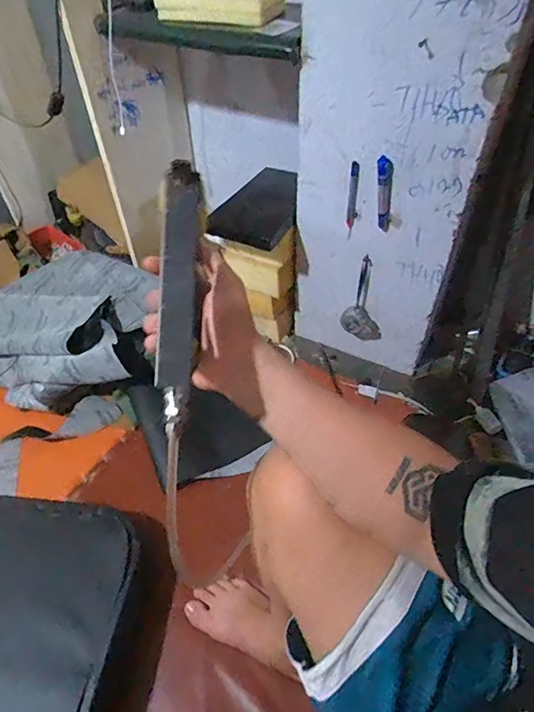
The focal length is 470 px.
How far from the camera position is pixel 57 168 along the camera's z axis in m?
1.419

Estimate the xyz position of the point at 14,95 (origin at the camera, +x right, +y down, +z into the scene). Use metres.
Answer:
(-0.669, -0.690, 1.235)

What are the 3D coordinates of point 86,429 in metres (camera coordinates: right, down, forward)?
(-0.395, 0.160, 1.021)

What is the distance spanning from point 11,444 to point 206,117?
88.5 centimetres

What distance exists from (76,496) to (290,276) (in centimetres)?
65.9

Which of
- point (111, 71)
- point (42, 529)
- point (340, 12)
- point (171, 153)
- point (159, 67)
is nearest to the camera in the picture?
point (340, 12)

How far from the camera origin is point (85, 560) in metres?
0.737

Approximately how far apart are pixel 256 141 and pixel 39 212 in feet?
2.359

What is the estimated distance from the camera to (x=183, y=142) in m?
1.215

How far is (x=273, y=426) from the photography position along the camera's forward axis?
1.392 ft

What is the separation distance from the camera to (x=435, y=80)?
67.5 centimetres

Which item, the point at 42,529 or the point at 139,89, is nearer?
the point at 42,529

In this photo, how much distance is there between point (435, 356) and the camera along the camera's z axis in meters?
1.078

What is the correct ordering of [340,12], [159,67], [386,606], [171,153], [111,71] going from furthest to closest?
[171,153]
[159,67]
[111,71]
[340,12]
[386,606]

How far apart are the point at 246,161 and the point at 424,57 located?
58.4 centimetres

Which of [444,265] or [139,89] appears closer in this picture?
[444,265]

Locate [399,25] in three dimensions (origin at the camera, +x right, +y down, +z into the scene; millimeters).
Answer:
(189, -470, 664)

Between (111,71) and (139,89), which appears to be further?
(139,89)

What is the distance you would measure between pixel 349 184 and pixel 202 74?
0.491m

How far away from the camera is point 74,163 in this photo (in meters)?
1.446

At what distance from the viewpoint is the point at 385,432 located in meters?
0.416

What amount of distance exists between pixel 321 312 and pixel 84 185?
0.752 meters

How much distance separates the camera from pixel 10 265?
1.320m
